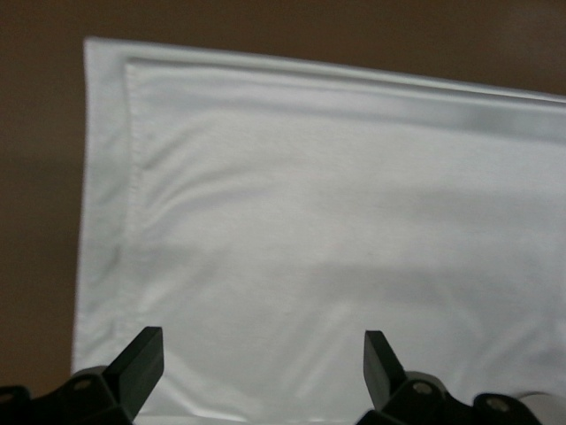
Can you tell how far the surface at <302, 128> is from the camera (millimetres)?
324 millimetres

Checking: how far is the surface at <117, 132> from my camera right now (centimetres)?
32.3 centimetres

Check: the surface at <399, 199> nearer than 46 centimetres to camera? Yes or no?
yes

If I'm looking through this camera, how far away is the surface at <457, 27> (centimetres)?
31.4 centimetres

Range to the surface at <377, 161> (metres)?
0.328 metres

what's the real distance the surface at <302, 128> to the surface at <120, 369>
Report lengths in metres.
0.258 metres

